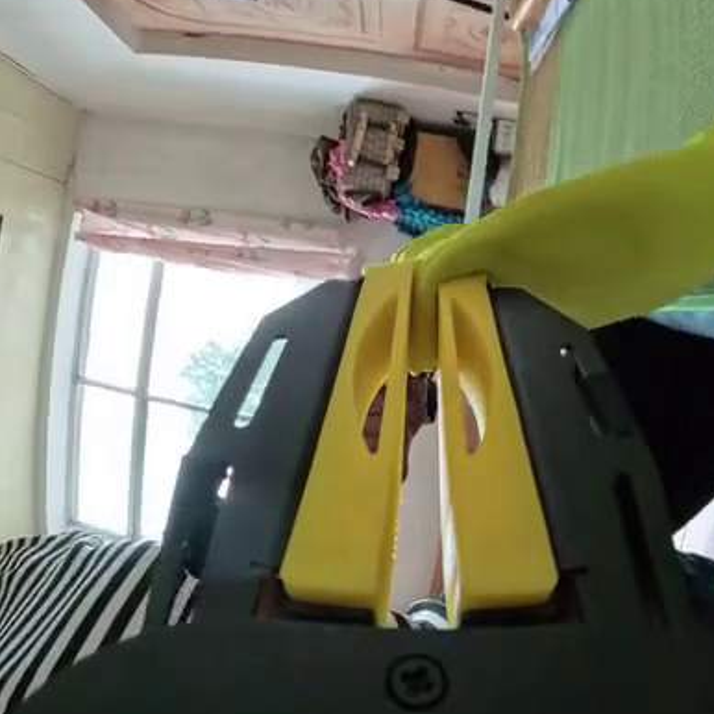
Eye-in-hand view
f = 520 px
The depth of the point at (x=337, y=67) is 293.2 cm.
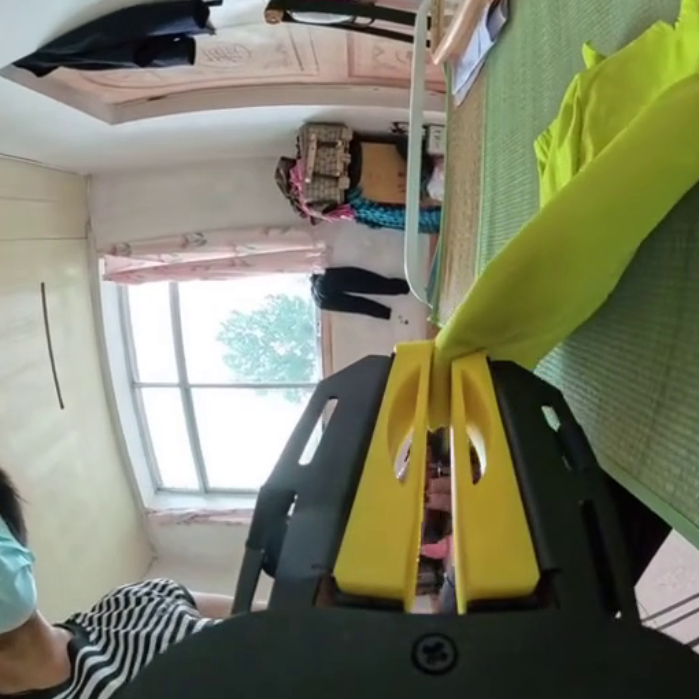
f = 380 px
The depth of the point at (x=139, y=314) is 437.3 cm.
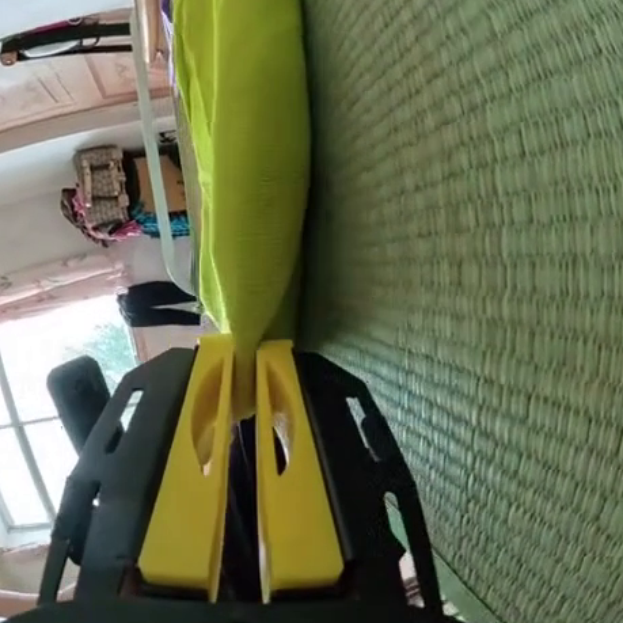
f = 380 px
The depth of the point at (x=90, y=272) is 343.0 cm.
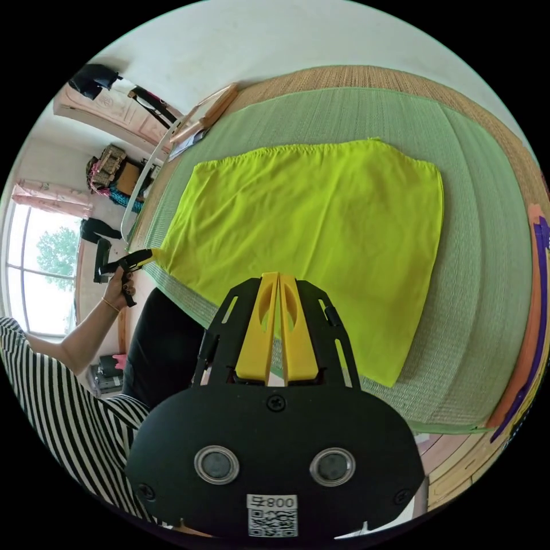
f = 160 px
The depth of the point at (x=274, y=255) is 31.0 cm.
